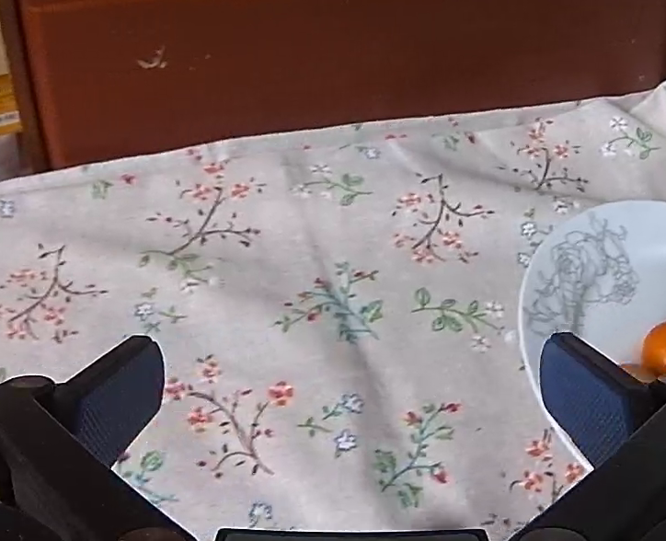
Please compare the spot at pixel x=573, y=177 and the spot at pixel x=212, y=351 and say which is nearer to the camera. The spot at pixel x=212, y=351.
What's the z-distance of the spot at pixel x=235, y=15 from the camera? 31.4 centimetres.
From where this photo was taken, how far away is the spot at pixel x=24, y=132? 34.1 centimetres.
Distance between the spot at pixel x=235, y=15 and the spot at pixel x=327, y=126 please 9.6 centimetres.
